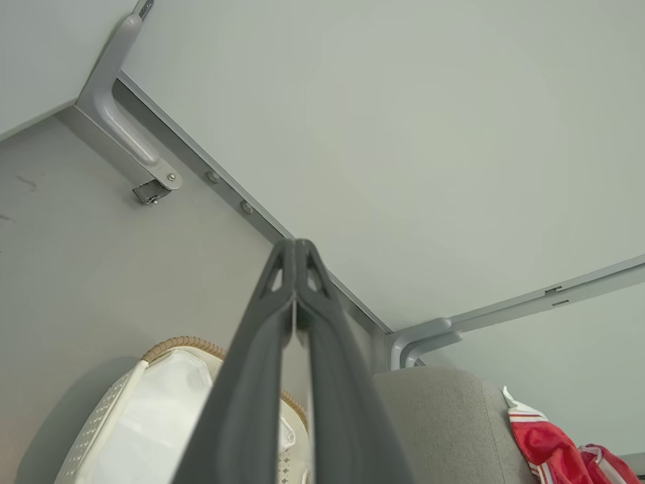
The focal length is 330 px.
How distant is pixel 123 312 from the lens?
0.473m

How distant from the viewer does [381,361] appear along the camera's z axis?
97.8cm

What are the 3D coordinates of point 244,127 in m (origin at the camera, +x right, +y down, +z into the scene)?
(-0.147, -0.221, 0.607)

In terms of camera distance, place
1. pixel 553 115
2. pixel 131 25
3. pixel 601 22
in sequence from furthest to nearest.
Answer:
pixel 553 115 > pixel 601 22 > pixel 131 25

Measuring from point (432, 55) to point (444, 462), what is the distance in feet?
2.053

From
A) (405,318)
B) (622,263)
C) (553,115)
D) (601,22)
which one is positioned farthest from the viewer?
(405,318)

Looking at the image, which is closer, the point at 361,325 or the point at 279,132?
the point at 279,132

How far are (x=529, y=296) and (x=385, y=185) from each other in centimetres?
46.2

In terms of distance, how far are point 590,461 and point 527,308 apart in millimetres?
387

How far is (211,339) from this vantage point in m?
0.581

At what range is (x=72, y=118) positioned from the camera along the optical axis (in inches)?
20.66

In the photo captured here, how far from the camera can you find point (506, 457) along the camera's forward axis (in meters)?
0.527

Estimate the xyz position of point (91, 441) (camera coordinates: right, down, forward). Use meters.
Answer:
(-0.204, 0.179, 0.266)

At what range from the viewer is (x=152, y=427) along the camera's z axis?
390 mm

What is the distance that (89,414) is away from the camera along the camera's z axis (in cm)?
38.7

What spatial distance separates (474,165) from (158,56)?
59.8cm

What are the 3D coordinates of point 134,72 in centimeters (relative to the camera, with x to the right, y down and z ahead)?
(-34.6, -31.5, 55.4)

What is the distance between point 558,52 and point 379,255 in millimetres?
476

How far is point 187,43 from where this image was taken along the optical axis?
0.514m

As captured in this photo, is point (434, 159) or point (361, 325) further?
point (361, 325)

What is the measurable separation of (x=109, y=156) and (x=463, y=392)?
2.521ft

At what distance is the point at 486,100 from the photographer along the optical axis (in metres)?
0.536

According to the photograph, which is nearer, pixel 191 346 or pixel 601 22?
pixel 191 346
